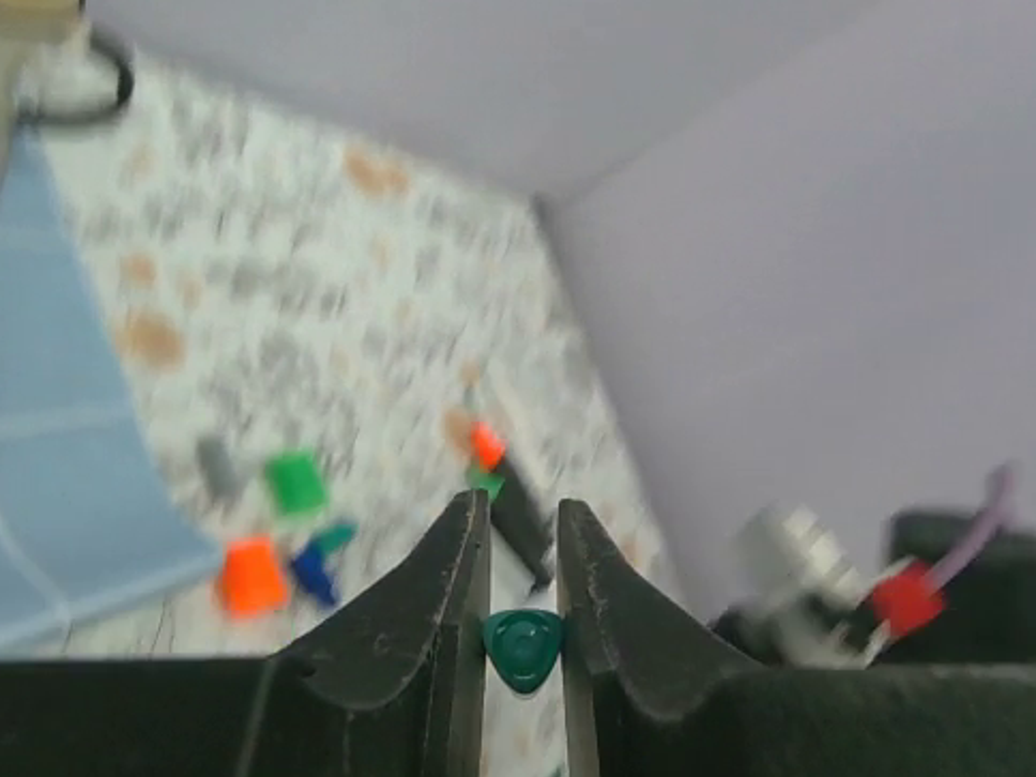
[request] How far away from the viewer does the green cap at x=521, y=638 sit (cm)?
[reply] 12.4
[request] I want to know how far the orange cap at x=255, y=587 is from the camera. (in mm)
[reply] 362
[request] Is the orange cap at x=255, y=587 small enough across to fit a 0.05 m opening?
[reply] Yes.
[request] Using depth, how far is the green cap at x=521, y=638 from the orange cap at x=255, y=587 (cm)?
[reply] 26.9
